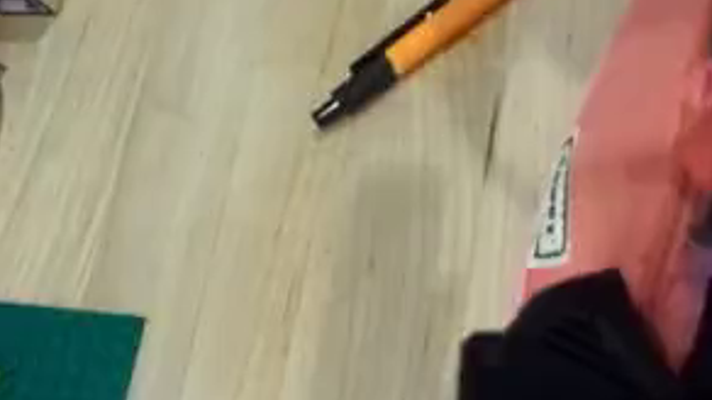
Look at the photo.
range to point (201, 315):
304 mm
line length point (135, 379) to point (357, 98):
120 mm
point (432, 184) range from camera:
296 mm
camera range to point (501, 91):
300 mm
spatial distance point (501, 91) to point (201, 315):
127 mm
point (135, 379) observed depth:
304 mm
